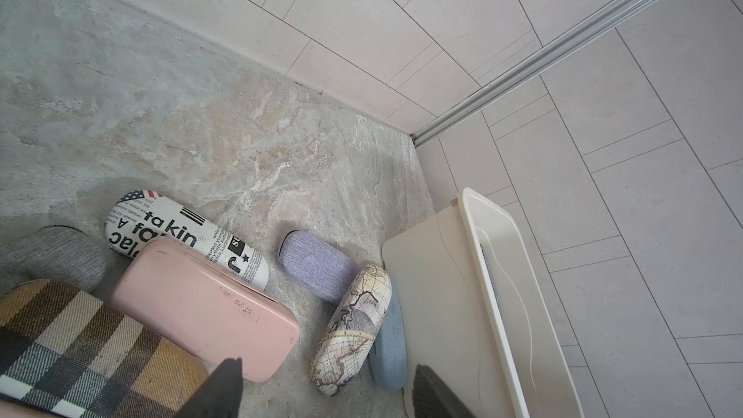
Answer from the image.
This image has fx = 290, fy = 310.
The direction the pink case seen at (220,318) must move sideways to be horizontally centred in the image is right.
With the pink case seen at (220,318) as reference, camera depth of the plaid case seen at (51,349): closer.
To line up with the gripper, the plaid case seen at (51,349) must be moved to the right in this image.
